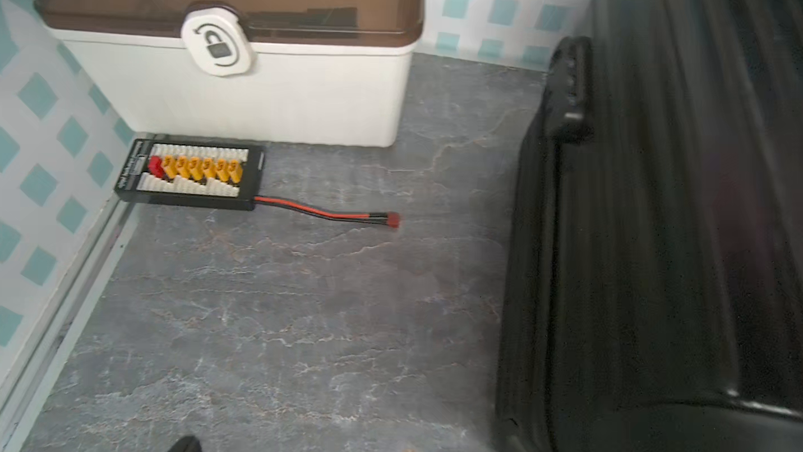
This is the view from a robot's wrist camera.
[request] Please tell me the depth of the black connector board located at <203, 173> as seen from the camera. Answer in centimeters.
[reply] Maybe 39.4 centimeters.
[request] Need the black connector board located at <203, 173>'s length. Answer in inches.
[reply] Best guess, 5.7 inches.
